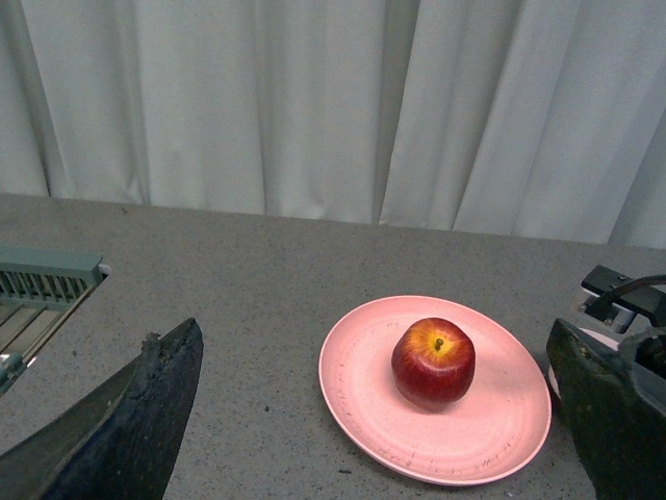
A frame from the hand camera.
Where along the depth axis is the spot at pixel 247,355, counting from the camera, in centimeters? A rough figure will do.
46
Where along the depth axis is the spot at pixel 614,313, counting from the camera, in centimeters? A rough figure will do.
34
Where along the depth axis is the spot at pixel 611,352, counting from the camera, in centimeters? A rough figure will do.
9
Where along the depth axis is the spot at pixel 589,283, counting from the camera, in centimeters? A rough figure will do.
36
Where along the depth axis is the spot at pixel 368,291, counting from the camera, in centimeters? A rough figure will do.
57
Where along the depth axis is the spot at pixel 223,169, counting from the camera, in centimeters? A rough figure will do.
70
